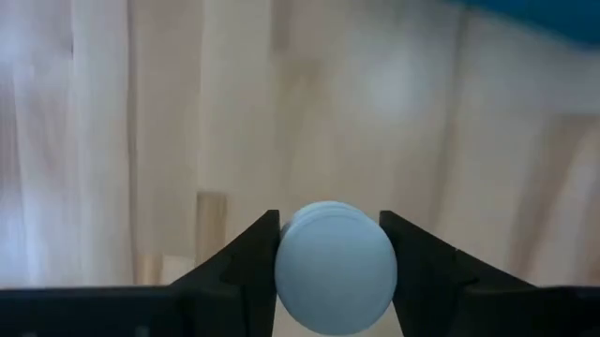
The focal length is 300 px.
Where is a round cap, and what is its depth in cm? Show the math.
Location: (335, 271)
Edges: (275, 268), (397, 268)
Span in the image = 397 - 275 = 122 px
Physical span: about 3.4 cm
Distance from the camera = focal length * physical span / span in the image = 300 * 3.4 / 122 = 8.4 cm
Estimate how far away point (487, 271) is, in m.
0.064
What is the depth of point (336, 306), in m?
0.082
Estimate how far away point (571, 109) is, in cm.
18.5
